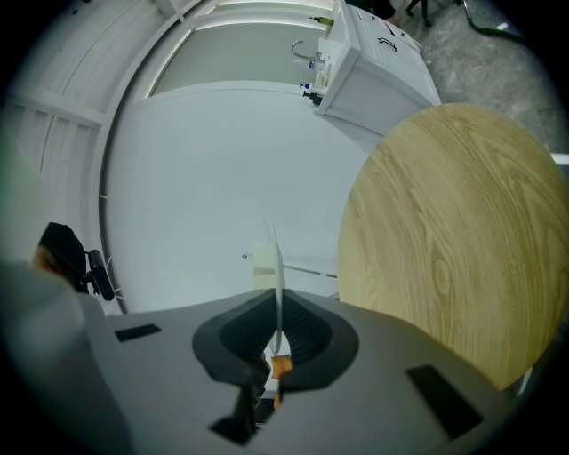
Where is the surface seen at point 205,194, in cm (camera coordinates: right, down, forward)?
(-49.5, -19.8, 76.9)

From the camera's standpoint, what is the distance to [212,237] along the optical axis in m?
0.82

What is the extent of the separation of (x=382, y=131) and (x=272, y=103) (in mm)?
788

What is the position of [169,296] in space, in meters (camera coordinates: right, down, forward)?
(-1.013, 0.631, 0.887)

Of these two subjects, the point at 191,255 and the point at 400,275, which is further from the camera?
the point at 191,255

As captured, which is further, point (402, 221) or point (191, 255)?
point (191, 255)

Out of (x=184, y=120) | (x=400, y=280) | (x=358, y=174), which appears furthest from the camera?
(x=184, y=120)

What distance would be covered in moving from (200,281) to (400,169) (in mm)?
1216

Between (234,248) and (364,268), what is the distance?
29.20 inches

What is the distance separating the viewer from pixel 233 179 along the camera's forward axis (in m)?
0.76

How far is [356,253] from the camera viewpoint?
372mm

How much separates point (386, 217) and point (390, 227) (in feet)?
0.09

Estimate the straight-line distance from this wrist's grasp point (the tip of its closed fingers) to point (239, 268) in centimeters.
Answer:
83.9

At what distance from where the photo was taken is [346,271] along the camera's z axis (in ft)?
1.36

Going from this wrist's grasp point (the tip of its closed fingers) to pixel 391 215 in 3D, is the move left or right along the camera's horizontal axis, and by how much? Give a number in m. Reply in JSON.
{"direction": "right", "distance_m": 0.249}

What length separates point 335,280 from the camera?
0.90 m

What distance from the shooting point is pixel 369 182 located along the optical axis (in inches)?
13.50

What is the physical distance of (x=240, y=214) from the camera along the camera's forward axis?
2.621 feet

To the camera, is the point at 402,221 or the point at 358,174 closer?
the point at 402,221

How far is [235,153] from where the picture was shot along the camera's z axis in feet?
2.42

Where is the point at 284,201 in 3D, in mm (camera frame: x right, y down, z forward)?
(2, -145, 795)

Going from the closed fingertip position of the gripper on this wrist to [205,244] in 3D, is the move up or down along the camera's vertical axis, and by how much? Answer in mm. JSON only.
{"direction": "down", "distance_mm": 78}

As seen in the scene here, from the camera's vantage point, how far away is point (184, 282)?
0.87 m

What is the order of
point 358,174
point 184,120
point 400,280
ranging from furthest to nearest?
point 184,120 → point 358,174 → point 400,280

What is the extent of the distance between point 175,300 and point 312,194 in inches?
55.92

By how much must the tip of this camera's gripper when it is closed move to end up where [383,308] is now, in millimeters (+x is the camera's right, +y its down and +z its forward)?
(224, 129, 116)

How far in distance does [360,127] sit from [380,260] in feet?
3.07
